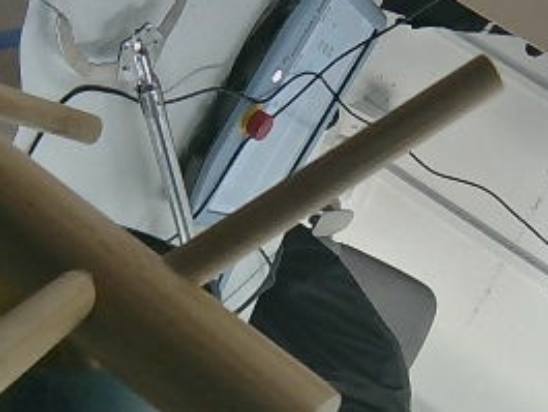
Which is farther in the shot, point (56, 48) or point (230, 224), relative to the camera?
point (56, 48)

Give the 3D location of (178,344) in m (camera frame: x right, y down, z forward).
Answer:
(-0.018, 0.026, 0.184)

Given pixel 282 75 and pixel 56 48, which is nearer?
pixel 56 48

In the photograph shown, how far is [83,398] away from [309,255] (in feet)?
4.900

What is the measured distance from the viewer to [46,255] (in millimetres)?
198

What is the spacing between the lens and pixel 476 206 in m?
2.570

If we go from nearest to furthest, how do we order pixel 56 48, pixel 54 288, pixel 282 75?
pixel 54 288
pixel 56 48
pixel 282 75

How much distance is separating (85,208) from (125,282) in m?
0.024

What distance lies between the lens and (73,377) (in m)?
0.218

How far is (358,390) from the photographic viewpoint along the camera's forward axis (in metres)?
1.655

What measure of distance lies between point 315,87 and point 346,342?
710 mm

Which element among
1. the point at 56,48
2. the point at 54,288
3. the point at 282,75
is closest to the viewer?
the point at 54,288

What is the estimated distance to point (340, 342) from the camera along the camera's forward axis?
5.458 feet

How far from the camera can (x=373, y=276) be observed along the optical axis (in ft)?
6.664

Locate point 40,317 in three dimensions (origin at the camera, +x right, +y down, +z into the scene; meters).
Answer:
(-0.041, 0.020, 0.172)

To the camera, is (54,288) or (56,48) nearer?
(54,288)

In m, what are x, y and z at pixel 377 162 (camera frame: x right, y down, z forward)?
(0.021, -0.009, 0.199)

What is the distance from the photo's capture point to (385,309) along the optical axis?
1.999 metres

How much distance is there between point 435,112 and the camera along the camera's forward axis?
7.82 inches

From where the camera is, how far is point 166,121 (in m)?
0.836

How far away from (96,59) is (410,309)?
136.4 cm

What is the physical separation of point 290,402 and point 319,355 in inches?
58.96

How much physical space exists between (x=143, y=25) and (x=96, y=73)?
0.055m
